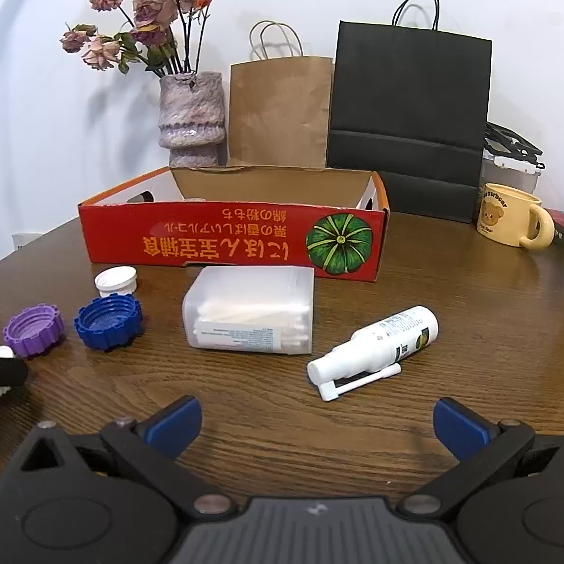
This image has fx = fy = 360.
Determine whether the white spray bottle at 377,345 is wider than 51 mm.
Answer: No.
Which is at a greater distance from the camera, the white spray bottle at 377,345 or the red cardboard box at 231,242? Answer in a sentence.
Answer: Of the white spray bottle at 377,345 and the red cardboard box at 231,242, the one sitting further away is the red cardboard box.
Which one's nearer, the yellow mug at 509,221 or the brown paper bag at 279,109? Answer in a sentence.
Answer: In the depth comparison of the yellow mug at 509,221 and the brown paper bag at 279,109, the closer one is the yellow mug.
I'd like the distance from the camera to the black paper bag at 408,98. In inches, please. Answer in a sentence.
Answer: From the viewpoint of this photo, the black paper bag at 408,98 is 18.4 in away.
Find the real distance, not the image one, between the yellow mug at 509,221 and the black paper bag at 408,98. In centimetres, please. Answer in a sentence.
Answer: The distance separating the yellow mug at 509,221 and the black paper bag at 408,98 is roughly 24.2 cm.
